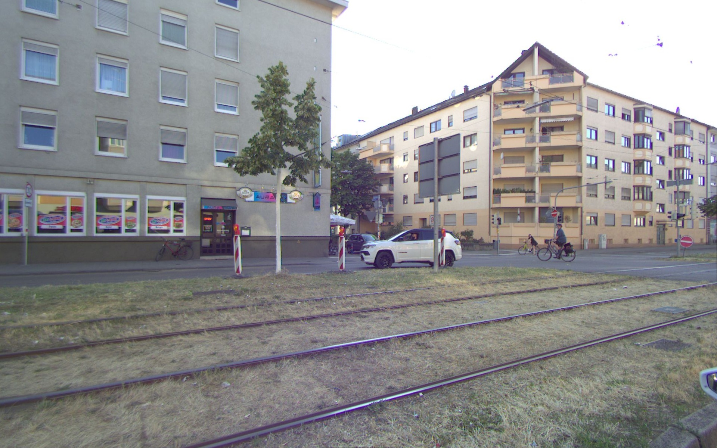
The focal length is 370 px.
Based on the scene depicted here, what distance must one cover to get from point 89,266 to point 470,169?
34.9 metres

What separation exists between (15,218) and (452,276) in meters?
17.5

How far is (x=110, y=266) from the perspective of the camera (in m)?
14.3

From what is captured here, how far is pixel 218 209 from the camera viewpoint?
63.6 feet

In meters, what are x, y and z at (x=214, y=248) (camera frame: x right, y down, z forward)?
(-7.65, 1.09, 19.23)

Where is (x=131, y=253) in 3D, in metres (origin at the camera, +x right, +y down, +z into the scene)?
(-10.69, 1.21, 17.12)

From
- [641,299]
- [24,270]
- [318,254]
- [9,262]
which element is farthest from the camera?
[318,254]

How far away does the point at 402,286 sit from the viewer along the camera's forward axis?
28.5 feet

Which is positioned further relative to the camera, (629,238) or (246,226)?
(629,238)

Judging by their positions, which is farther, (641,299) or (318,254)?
(318,254)

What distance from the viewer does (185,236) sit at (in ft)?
59.9

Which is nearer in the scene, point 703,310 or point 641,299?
point 703,310

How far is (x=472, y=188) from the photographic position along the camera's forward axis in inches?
1568

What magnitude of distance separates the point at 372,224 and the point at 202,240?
43.6m

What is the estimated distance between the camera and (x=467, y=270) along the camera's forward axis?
11890 millimetres

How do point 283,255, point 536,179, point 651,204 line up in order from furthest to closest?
point 651,204 → point 536,179 → point 283,255

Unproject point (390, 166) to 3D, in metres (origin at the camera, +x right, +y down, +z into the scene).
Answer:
(4.07, -8.15, 51.79)

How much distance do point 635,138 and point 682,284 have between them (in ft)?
131

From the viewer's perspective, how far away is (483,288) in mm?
8780

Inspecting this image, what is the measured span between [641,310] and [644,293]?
7.40 ft

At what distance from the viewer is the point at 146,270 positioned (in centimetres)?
1327

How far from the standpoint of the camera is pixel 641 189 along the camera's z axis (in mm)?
41376

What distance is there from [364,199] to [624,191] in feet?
96.0
